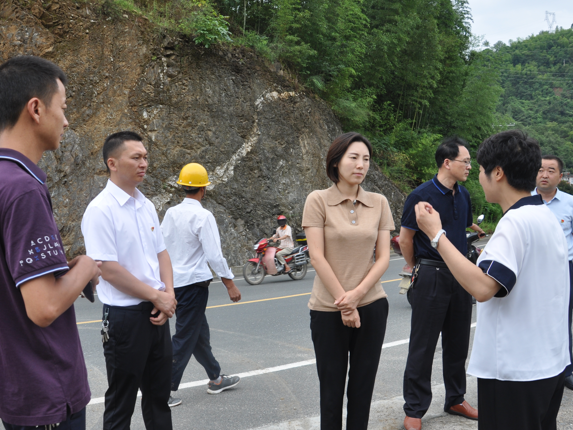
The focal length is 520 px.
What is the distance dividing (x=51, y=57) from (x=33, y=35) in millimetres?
743

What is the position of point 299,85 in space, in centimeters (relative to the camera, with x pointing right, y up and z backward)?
(47, 485, -1951)

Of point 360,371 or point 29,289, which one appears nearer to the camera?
point 29,289

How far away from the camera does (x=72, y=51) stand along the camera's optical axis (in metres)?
14.5

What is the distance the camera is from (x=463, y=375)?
420 centimetres

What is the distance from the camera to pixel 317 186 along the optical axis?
18735 mm

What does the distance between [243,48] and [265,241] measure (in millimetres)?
7649

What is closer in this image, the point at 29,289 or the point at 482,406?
the point at 29,289

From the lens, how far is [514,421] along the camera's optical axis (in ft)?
7.50

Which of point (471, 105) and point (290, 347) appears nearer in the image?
point (290, 347)

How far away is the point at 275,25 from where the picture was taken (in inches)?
733

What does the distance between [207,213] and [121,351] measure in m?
1.98

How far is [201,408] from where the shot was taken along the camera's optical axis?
435 cm

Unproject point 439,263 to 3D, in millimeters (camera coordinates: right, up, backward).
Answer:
(1189, -375, -4154)

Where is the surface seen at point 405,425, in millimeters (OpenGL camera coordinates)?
(868, -1552, -3892)

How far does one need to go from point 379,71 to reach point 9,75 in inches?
910

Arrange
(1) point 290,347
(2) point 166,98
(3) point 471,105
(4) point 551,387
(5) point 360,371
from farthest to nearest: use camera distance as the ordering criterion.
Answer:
1. (3) point 471,105
2. (2) point 166,98
3. (1) point 290,347
4. (5) point 360,371
5. (4) point 551,387

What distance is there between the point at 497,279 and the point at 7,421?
1.95 metres

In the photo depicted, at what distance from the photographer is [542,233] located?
2.30m

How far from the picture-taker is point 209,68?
54.4 feet

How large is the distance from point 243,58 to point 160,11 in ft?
10.2

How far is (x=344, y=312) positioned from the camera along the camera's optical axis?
3.05 m

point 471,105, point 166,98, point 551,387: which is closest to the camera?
point 551,387
